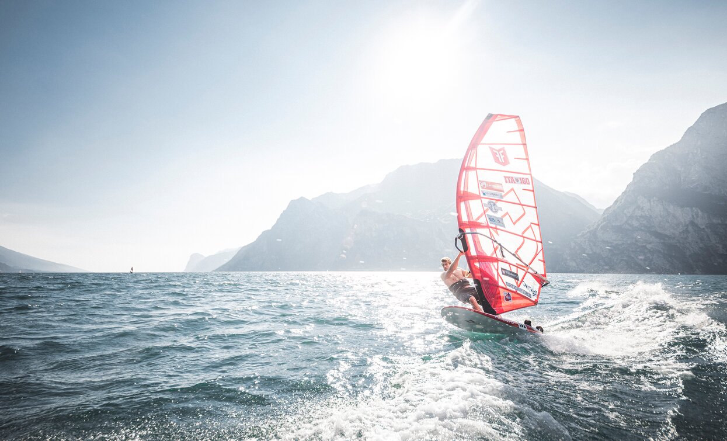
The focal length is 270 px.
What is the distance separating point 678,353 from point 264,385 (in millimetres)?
11162

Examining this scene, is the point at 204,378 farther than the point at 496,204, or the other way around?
the point at 496,204

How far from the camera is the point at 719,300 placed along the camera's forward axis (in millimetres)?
18844

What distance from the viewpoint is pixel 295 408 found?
5.01m

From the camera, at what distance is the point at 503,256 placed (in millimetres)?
10227

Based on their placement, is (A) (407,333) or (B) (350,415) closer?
(B) (350,415)

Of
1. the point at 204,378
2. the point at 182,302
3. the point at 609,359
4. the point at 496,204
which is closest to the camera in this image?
the point at 204,378

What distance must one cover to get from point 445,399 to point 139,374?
22.9ft

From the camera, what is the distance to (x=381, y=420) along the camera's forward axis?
4.56m

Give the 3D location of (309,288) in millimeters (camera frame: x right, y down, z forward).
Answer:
(-6987, 8791, 35062)

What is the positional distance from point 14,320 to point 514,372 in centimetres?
1958

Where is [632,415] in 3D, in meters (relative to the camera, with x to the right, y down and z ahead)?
(4.46, 3.24, 4.52)

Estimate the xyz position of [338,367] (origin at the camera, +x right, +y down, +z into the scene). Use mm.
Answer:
(-644, 3864, 7156)

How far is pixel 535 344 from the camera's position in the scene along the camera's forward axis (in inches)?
351

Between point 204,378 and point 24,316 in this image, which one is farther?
point 24,316

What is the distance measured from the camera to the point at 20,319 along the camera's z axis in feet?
39.7

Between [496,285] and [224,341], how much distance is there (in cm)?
1007

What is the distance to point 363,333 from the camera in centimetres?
1077

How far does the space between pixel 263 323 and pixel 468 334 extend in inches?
352

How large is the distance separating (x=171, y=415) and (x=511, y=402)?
240 inches

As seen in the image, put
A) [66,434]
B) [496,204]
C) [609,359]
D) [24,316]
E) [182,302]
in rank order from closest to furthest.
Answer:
[66,434] → [609,359] → [496,204] → [24,316] → [182,302]

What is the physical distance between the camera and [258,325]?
12.1 meters

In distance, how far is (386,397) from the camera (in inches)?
214
